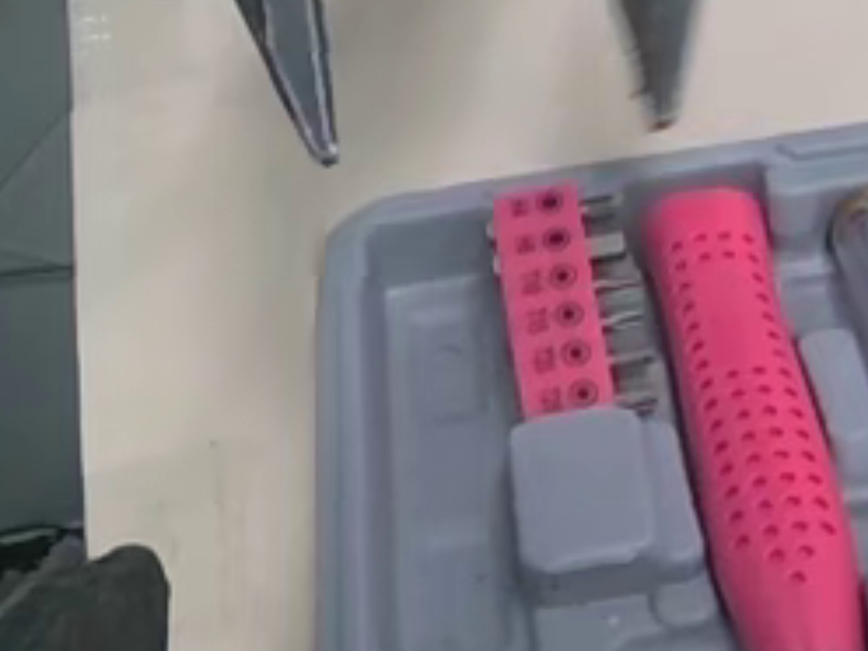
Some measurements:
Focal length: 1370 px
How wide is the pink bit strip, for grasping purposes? 1.7 centimetres
